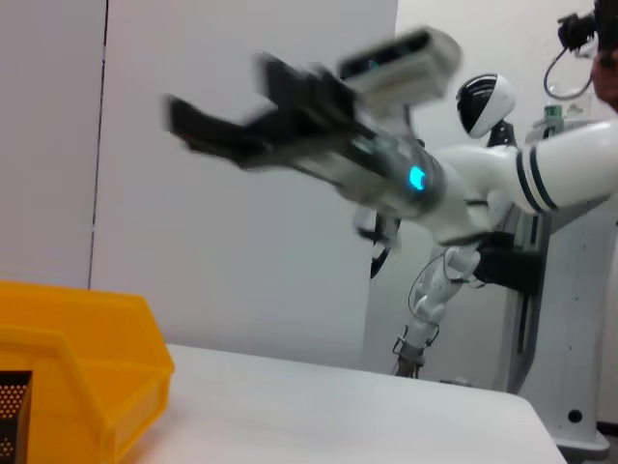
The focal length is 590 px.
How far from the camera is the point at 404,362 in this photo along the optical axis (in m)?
1.955

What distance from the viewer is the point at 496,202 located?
179.7 cm

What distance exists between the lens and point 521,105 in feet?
7.876

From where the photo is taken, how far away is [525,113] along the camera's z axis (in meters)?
2.401

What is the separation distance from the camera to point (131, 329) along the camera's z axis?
0.521 m

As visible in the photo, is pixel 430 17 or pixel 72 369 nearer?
pixel 72 369

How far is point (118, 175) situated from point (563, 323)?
1.506 metres

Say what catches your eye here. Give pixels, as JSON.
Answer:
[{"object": "trash can", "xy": [78, 359]}]

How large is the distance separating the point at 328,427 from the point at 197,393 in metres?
0.152

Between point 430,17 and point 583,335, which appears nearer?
point 583,335

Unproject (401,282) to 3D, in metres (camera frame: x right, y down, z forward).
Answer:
(0.426, 0.210, 2.543)

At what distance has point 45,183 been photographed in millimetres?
833

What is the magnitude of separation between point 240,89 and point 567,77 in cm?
191.3

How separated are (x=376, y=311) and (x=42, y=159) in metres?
1.906

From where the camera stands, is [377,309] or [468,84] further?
[377,309]

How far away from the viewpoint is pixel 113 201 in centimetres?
83.5

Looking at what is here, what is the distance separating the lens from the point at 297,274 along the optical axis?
2.723 feet

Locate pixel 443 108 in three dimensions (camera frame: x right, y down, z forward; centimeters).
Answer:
(58.5, -52.1, 244.9)
